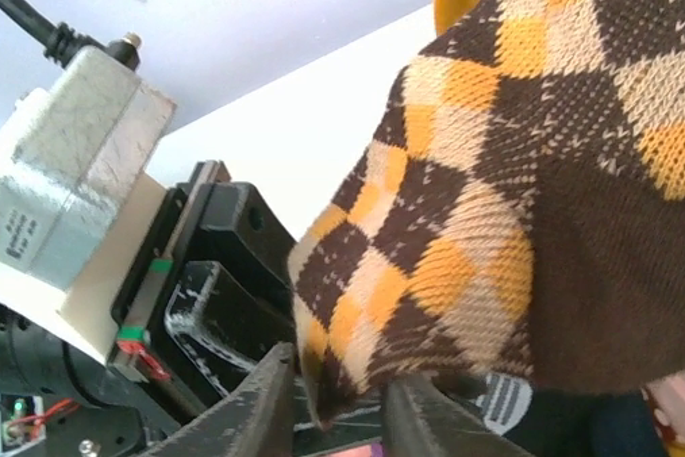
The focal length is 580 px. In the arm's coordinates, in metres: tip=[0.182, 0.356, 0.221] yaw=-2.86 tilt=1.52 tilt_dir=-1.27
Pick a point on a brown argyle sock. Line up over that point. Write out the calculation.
Brown argyle sock: pixel (551, 238)
Spot straight below the gripper: (337, 355)
Offset right in the image ~ 0.052 m
Offset up in the image ~ 0.001 m
Image right, in the arm's axes = (cos(yaw), sin(yaw)) = (cos(-2.86), sin(-2.86)) = (-0.961, -0.278)
Image up, in the arm's axes = (-sin(yaw), cos(yaw)) = (0.278, -0.961)
Move = offset right * image right + offset up * image up = 0.052 * (-0.961, -0.278) + 0.001 * (0.278, -0.961) = (-0.050, -0.015) m
Target = tip + move = (0.182, 0.356) + (-0.050, -0.015) = (0.132, 0.341) m
Length of the move = sqrt((-0.050)**2 + (-0.015)**2) = 0.052 m
Lined up before the move (within 0.02 m)? 0.052 >= 0.02, so no
